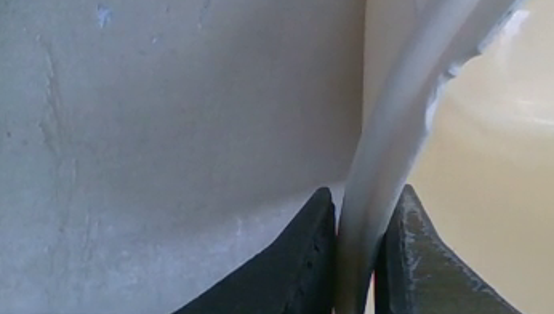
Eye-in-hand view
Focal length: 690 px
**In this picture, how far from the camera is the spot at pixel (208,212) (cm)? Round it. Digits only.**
32

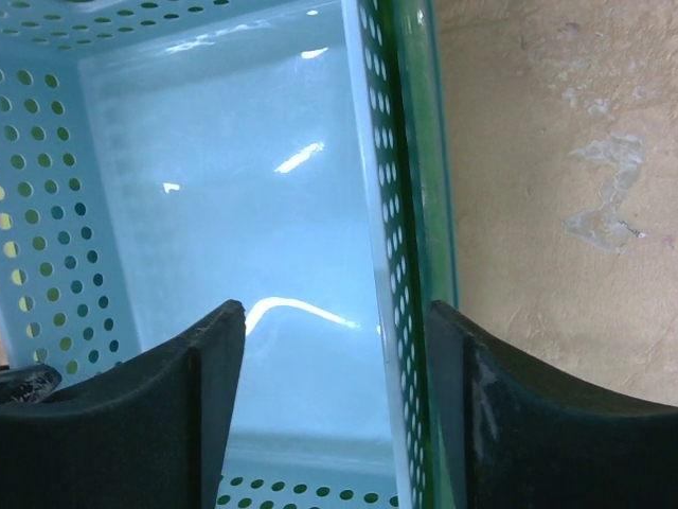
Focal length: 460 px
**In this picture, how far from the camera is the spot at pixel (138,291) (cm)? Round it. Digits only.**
30

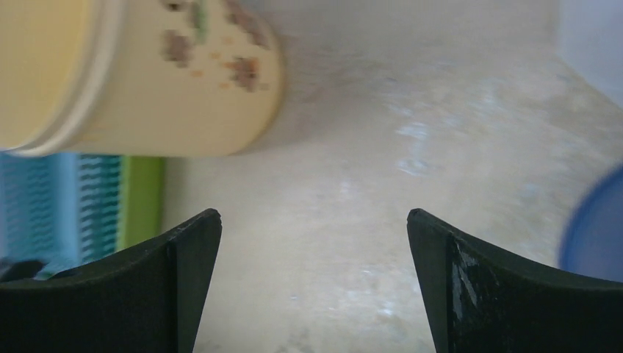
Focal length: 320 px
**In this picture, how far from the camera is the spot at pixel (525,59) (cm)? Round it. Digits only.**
30

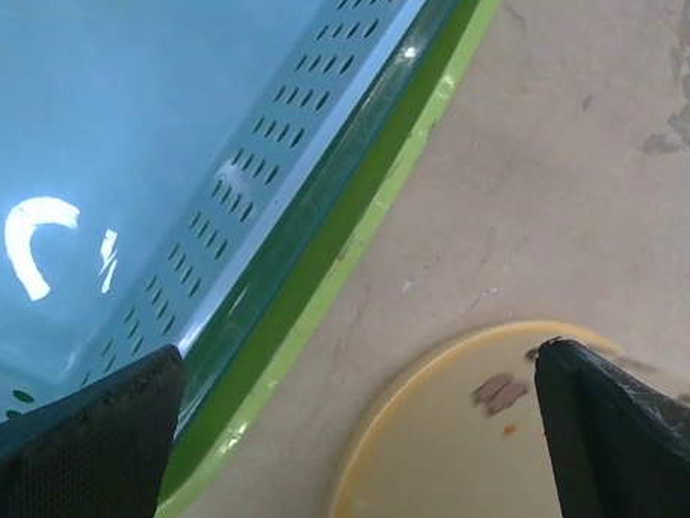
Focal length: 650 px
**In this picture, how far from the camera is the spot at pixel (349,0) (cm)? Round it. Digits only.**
28

